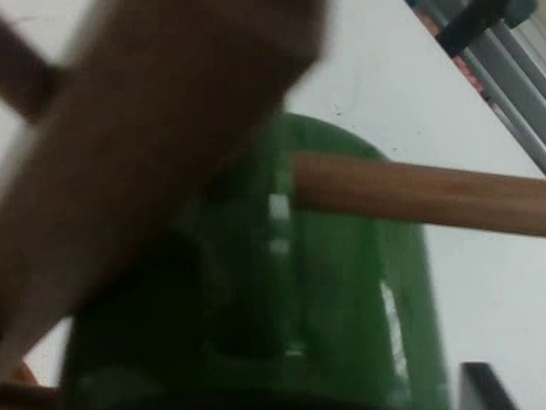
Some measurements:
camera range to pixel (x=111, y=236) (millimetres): 136
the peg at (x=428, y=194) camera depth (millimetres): 130
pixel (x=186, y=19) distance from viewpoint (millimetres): 97
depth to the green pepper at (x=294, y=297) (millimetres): not in this picture
